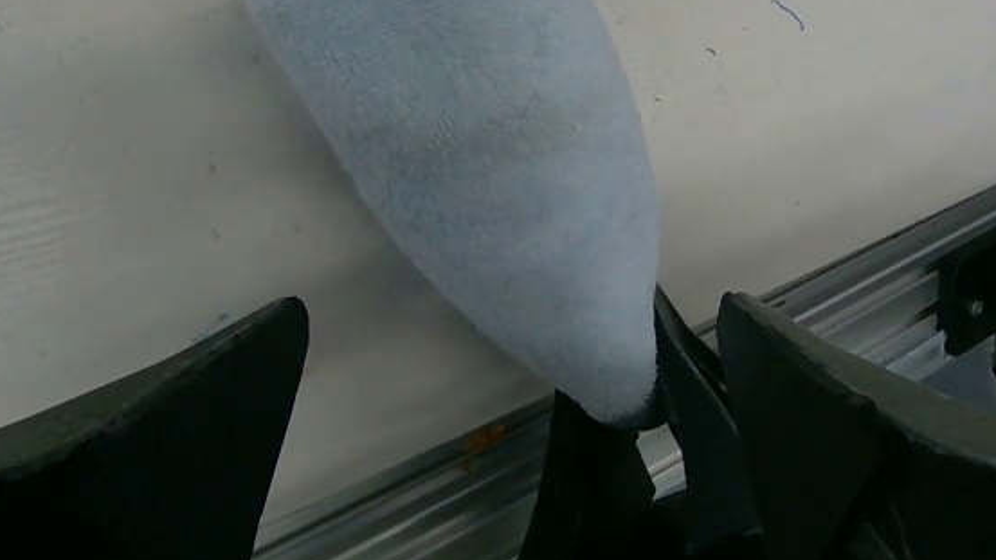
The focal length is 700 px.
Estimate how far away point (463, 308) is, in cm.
21.3
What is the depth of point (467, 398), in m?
0.279
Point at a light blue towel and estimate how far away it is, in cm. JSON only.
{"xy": [442, 44], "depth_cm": 17.6}
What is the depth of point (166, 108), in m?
0.201
